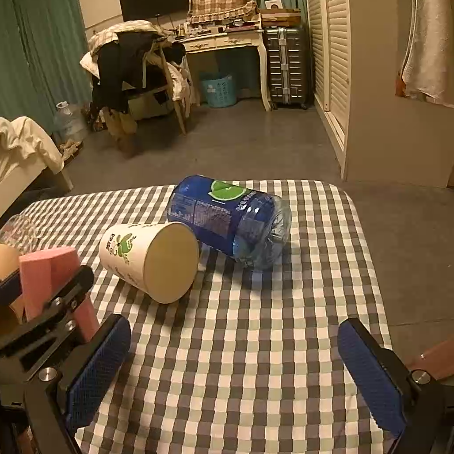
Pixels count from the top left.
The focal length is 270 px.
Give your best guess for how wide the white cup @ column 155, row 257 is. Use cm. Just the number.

6.2

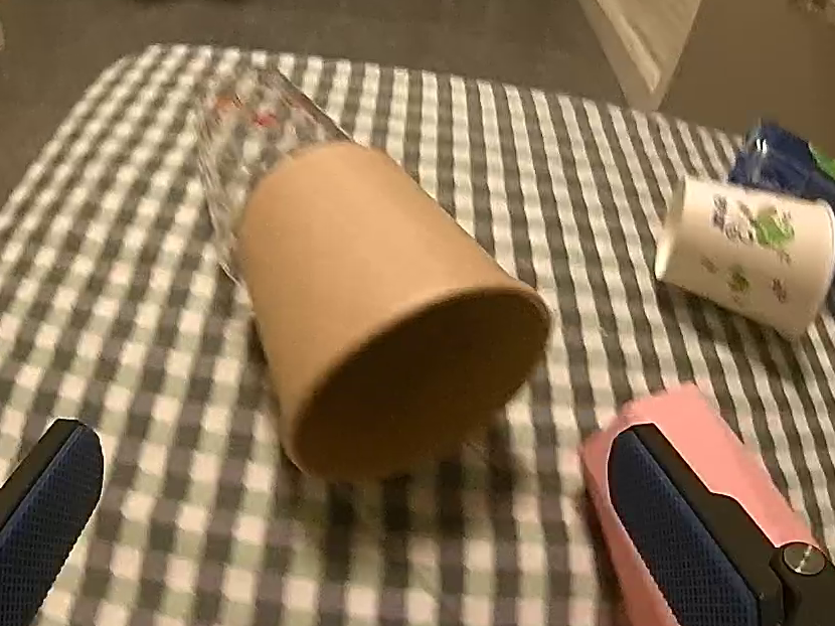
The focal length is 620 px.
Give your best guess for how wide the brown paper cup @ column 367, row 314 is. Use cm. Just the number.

7.3

